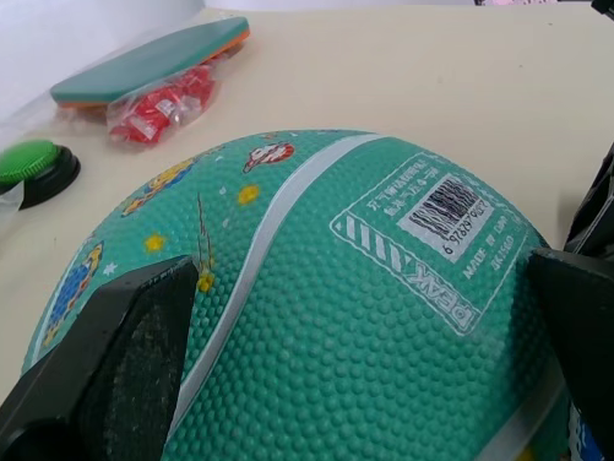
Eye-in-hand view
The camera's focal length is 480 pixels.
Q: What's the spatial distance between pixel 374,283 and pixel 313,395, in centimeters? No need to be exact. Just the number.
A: 2
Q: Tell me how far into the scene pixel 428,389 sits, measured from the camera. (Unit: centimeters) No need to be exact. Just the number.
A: 8
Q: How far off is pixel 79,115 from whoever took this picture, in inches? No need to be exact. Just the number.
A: 23
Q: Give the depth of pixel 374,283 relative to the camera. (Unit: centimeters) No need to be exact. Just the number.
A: 9
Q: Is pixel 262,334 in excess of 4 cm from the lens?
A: Yes.
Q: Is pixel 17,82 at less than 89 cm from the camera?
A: Yes.
